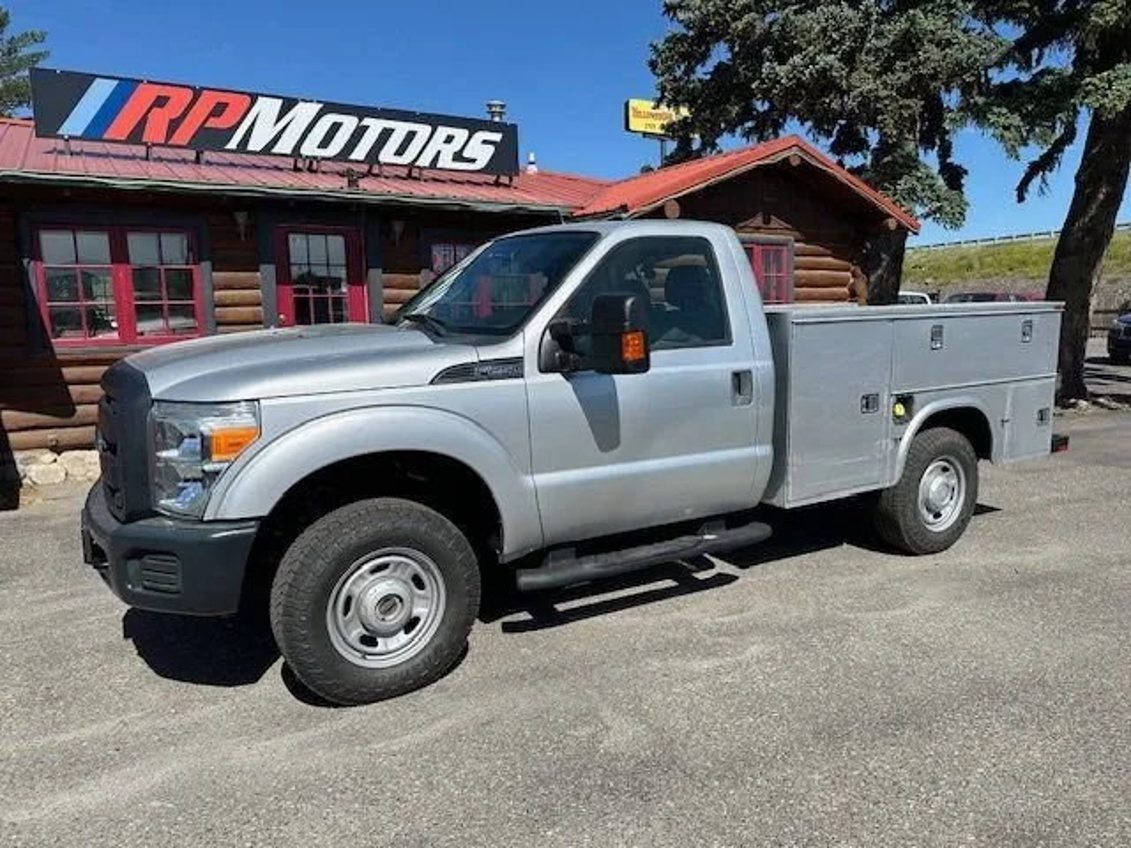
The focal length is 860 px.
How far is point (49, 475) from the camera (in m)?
8.781
